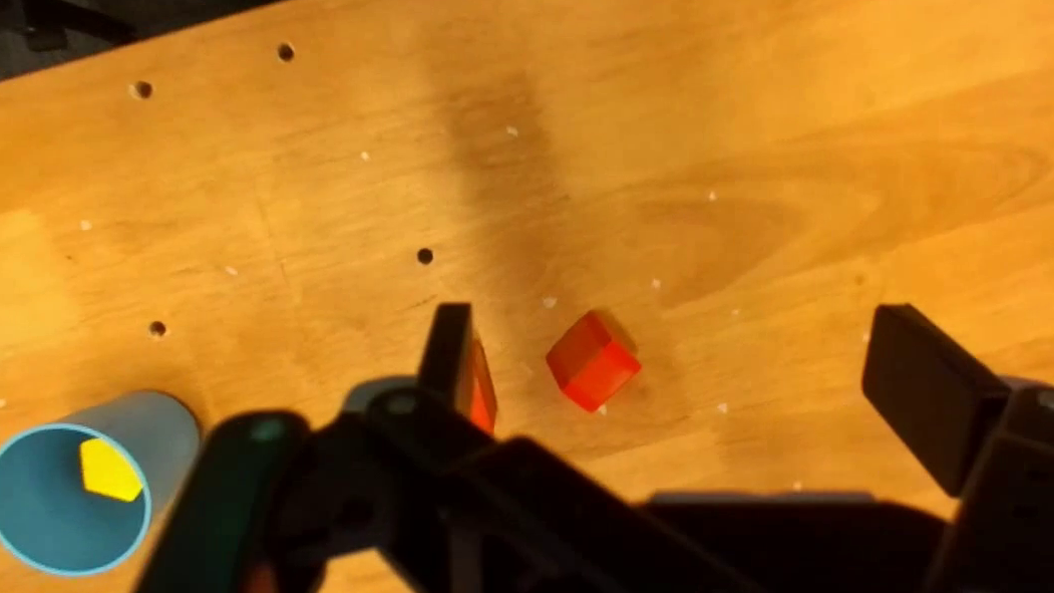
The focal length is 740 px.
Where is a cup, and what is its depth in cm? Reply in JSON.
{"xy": [163, 430], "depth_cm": 40.2}
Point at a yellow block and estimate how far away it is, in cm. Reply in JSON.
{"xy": [109, 473], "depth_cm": 40.7}
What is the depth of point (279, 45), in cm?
41.1
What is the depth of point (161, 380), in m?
0.44
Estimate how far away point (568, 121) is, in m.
0.42
